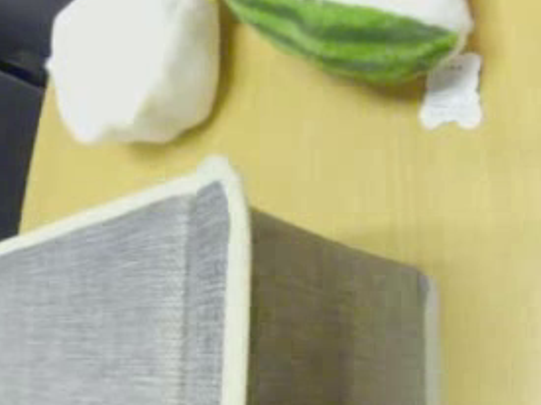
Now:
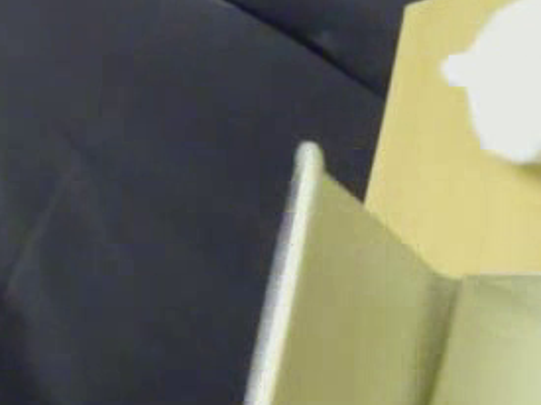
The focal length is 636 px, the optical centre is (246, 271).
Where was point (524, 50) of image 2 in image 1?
[97, 33]
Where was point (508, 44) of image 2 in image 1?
[80, 30]
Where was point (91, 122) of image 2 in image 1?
out of view
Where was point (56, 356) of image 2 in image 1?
out of view
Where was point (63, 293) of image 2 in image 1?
out of view
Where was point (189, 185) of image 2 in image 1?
out of view
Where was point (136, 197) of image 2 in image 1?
out of view
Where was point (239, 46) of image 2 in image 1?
out of view
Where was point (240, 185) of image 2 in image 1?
out of view
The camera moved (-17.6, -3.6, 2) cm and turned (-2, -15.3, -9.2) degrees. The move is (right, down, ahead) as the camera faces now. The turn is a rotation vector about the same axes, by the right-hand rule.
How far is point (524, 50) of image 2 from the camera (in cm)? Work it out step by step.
Match in image 1: (97, 33)
Lens distortion: too large to triangulate
Estimated depth ≈ 41.6 cm
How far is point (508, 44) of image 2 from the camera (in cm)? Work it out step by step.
Match in image 1: (80, 30)
Lens distortion: too large to triangulate
Estimated depth ≈ 42.7 cm
